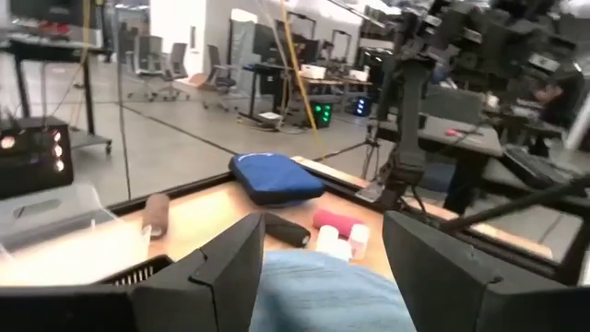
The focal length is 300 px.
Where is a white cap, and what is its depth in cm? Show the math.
Location: (359, 231)
Edges: (359, 224), (359, 258)
Apparent span = 258 − 224 = 34 px
True span ≈ 6.4 cm
Depth = focal length × true span / apparent span = 300 × 6.4 / 34 = 56.5 cm
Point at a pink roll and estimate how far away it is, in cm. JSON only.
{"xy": [341, 221], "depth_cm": 62.3}
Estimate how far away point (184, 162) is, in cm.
306.4
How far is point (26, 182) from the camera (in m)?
2.200
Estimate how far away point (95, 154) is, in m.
2.958
